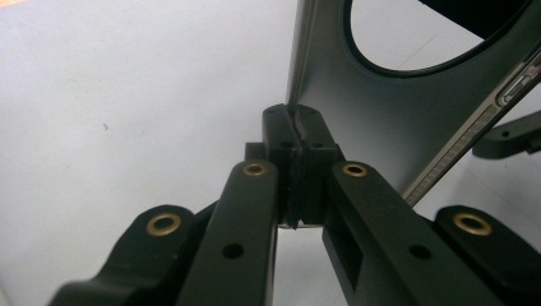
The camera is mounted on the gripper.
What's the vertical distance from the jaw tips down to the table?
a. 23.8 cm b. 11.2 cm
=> b.
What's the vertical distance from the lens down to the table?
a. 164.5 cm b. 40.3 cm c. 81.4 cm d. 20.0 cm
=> d.
